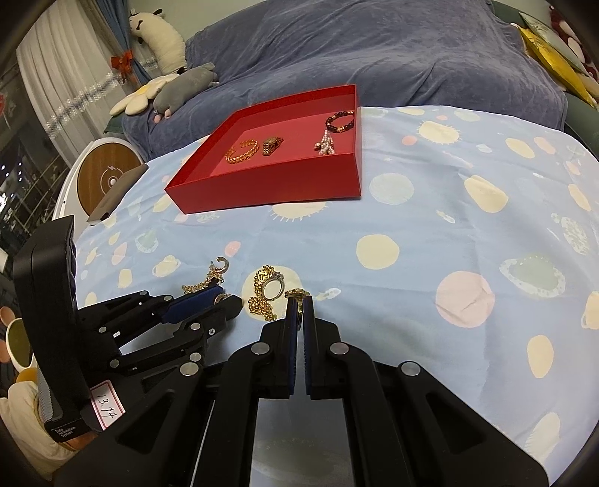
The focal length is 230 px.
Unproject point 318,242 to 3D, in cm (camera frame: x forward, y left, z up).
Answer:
(19.8, -1.6, 0.0)

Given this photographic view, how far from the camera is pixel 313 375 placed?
0.230 feet

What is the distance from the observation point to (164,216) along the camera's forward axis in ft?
1.015

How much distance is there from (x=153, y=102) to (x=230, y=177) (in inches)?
50.33

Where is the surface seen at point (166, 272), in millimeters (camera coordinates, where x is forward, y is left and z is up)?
(230, 152, -34)

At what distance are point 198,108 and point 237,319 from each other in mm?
1052

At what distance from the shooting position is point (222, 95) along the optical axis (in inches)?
32.21

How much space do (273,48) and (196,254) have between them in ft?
4.031

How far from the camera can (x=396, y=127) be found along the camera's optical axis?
277 millimetres

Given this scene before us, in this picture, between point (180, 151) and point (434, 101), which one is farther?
point (434, 101)

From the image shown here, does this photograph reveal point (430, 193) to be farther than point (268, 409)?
Yes

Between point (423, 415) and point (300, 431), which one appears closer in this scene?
point (423, 415)

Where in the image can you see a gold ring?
(297, 295)

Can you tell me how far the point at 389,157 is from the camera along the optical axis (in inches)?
9.56

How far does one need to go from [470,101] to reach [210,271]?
0.897 meters

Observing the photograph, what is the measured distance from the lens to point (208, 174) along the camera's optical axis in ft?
1.104

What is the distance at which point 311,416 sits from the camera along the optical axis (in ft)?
0.374

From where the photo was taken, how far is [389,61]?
580 millimetres
